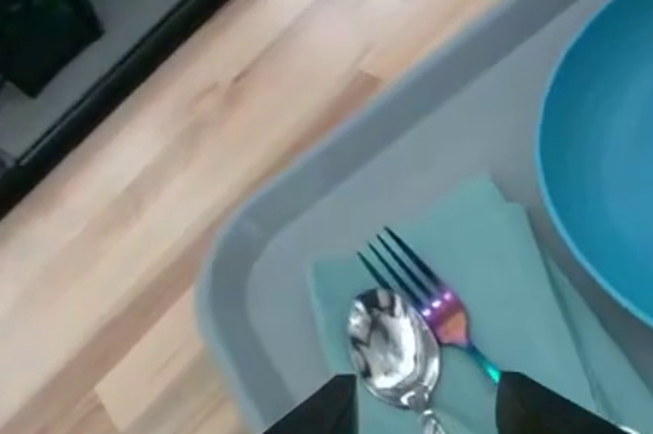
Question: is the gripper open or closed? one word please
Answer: open

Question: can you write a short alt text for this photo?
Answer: a tilted view of a grey tray on a wooden surface, with cutlery on a teal napkin next to a blue dish.

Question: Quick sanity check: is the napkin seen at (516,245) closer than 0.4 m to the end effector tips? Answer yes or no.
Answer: yes

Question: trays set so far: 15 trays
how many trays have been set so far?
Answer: 15 trays have been set so far.

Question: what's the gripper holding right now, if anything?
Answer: it doesn't look like it's holding anything, though its open jaws are right by the spoon and fork.

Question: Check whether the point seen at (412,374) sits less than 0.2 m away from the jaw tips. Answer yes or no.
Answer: yes

